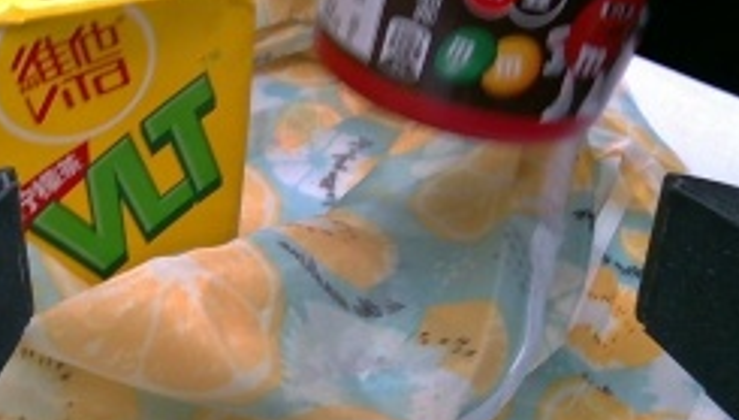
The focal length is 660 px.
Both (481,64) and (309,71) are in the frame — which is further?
(309,71)

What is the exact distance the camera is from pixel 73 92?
0.407 feet

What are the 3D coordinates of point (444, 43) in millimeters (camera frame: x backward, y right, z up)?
(-113, 12, 28)

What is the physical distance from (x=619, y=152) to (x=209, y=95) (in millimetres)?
160

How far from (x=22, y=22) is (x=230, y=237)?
0.084 m

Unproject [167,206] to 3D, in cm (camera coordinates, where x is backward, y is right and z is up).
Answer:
(-15.7, -5.0, 0.1)

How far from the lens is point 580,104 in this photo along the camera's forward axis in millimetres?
122

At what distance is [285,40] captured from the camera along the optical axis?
28.5 centimetres

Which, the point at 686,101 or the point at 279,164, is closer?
the point at 279,164

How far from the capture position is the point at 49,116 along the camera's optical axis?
0.404ft

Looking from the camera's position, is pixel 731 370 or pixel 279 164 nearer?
pixel 731 370

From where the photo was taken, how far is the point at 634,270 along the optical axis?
235 millimetres

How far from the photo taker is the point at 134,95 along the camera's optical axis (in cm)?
13.3

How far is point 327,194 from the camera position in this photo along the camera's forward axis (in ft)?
0.793

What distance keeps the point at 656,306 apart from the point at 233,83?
9.7 cm

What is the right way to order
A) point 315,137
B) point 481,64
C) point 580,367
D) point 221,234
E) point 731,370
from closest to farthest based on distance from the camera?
1. point 731,370
2. point 481,64
3. point 221,234
4. point 580,367
5. point 315,137

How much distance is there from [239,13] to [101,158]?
4.4cm

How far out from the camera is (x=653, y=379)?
203 millimetres

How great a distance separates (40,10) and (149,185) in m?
0.051

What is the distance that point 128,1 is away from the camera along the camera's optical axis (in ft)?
0.389

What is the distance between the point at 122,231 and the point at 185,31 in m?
0.051

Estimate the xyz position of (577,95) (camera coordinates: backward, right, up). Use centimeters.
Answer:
(-12.0, 3.6, 2.0)

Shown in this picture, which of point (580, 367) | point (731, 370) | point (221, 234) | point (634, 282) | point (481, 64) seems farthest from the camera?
point (634, 282)
